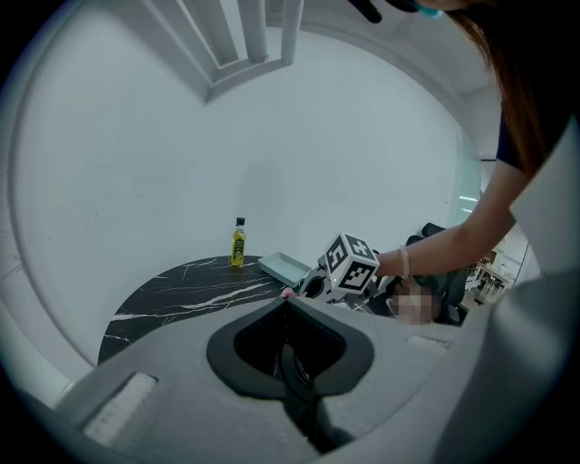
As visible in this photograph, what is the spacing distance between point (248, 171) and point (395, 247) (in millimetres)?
1326

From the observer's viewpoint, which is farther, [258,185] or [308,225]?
[308,225]

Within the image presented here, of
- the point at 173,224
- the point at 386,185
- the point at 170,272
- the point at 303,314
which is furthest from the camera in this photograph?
the point at 386,185

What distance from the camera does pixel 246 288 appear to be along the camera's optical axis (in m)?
0.44

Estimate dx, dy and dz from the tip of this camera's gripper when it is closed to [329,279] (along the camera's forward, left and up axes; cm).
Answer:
(15.7, -7.9, -5.0)

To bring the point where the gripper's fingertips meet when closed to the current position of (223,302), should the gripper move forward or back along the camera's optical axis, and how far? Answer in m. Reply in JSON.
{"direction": "forward", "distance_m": 0.249}

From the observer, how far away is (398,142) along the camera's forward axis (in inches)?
31.46

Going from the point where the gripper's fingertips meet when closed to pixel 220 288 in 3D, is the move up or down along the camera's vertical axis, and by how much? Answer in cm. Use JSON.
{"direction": "down", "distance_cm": 14.3}

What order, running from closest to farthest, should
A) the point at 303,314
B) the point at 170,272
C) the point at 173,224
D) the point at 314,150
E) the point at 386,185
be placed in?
the point at 303,314
the point at 170,272
the point at 173,224
the point at 314,150
the point at 386,185

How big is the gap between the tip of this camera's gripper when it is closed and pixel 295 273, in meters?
0.51

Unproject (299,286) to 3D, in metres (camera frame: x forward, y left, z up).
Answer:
(0.515, -0.049, -0.226)

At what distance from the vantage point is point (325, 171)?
2.742 ft

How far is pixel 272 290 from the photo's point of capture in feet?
1.52

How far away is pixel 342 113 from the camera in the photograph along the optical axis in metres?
0.74

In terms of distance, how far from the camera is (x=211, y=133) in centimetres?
72.1

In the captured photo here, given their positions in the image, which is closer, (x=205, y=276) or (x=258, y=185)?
(x=205, y=276)

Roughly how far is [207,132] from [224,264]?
2.770 ft

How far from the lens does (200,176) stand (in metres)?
0.79

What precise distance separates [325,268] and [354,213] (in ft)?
2.60

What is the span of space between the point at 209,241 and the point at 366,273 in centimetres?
97.6

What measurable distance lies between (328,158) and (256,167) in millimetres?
471

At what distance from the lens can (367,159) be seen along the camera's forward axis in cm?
82.6

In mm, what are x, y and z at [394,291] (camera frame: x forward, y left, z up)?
(902, -886, -509)

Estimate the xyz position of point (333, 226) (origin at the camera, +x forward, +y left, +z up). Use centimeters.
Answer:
(93.2, -32.9, 2.6)

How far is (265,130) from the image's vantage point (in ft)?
2.45

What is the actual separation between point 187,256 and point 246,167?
0.74 metres

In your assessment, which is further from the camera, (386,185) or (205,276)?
(386,185)
